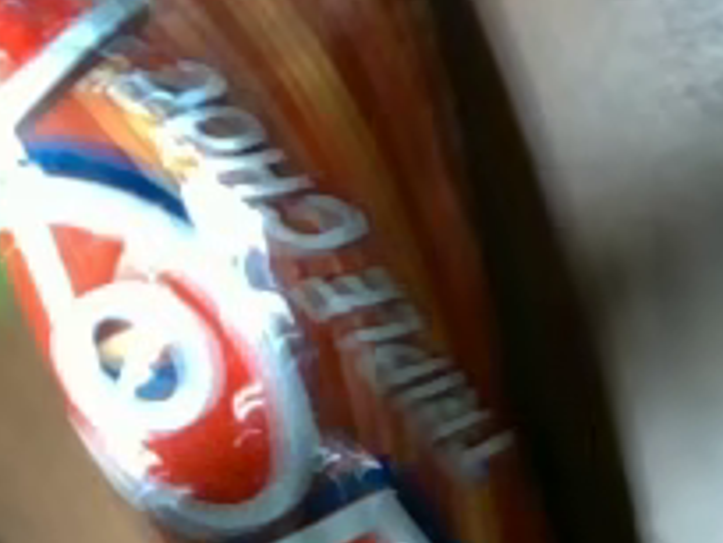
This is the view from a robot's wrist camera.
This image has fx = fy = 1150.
[INFO] the spot at pixel column 299, row 420 z-depth: 83 millimetres
[INFO] camera depth of the spot at pixel column 161, row 225: 80 millimetres
[INFO] depth at the spot at pixel column 441, row 509: 84 millimetres
